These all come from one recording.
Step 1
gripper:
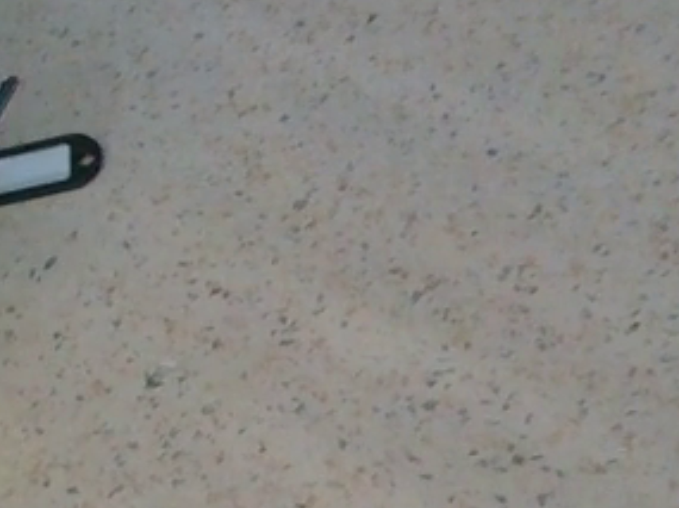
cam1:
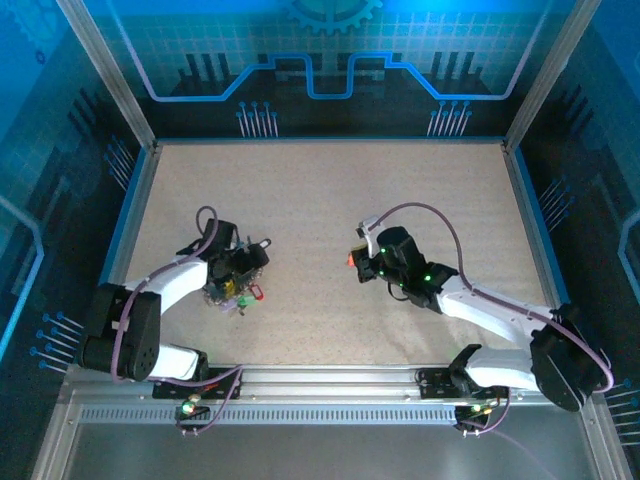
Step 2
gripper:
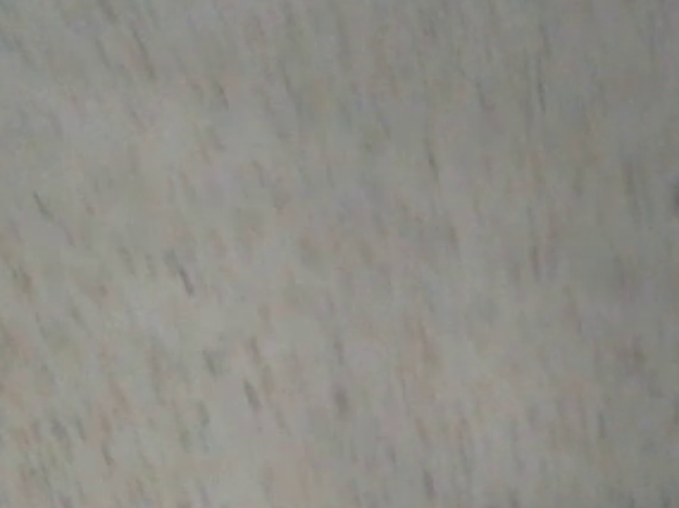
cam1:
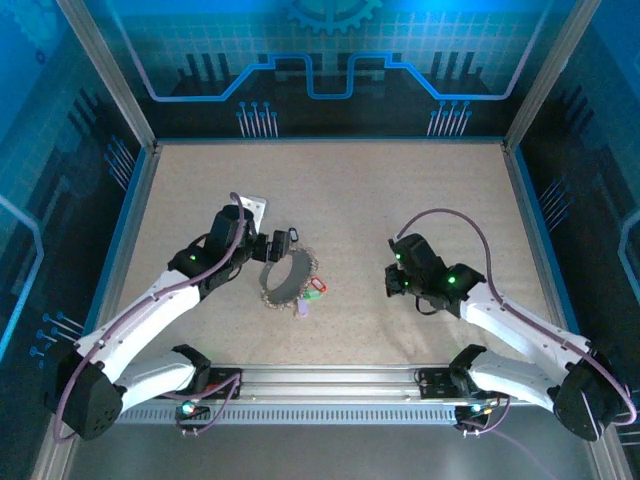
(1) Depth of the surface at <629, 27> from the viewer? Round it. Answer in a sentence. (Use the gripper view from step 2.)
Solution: I'd say 22 cm.
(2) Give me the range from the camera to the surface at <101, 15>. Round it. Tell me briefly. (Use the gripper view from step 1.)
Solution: About 39 cm from the camera.
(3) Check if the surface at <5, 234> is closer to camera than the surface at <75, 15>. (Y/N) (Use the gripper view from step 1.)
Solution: Y
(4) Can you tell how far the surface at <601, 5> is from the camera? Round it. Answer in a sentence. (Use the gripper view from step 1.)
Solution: It's about 33 cm away.
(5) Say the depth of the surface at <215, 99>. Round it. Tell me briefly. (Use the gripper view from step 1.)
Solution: 34 cm from the camera.
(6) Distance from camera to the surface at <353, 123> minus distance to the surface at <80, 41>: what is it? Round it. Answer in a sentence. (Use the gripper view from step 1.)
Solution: Depth difference is -6 cm.
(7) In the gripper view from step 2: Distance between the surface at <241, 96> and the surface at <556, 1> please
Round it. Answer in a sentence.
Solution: That's roughly 8 cm.
